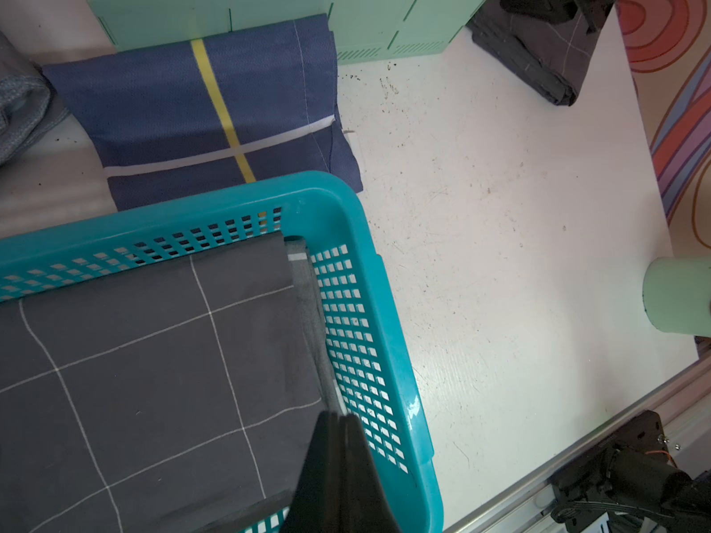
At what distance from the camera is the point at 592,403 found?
413 mm

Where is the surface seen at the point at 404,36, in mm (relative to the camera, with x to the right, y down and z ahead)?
(48, -219, 303)

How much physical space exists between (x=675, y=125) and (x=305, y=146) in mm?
609

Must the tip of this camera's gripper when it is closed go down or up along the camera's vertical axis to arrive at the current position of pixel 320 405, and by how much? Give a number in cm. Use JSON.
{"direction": "down", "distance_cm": 5.3}

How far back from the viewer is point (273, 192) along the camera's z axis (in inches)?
7.14

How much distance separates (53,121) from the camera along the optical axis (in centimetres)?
21.7

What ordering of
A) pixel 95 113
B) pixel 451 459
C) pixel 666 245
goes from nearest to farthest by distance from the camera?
pixel 95 113
pixel 451 459
pixel 666 245

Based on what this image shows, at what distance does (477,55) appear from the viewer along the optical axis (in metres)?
0.372

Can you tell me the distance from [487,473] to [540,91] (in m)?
0.447

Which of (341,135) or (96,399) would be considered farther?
(341,135)

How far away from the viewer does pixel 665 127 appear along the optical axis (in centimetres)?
50.7

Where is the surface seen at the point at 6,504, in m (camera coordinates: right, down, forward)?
(-0.221, 0.141, 0.177)

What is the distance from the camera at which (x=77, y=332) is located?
18.8 cm

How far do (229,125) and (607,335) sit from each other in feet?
1.723

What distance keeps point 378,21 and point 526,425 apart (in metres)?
0.443

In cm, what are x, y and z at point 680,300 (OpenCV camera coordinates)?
(43.9, 4.3, 43.2)

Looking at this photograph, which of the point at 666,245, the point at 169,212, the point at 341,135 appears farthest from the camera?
the point at 666,245

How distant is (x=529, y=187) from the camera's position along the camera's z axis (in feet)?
1.279

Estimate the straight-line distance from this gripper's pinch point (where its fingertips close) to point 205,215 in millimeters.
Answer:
136

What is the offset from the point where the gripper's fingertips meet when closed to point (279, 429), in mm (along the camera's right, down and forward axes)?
(-55, 70, 137)

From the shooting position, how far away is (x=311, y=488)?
65mm

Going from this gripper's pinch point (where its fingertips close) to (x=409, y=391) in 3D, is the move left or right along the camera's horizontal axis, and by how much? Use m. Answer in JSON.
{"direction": "right", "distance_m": 0.042}

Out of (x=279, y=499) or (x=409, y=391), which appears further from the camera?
(x=279, y=499)

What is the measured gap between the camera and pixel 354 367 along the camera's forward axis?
24.8cm

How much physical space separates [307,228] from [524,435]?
35.2cm

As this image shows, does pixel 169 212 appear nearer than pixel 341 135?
Yes

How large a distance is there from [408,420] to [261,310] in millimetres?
129
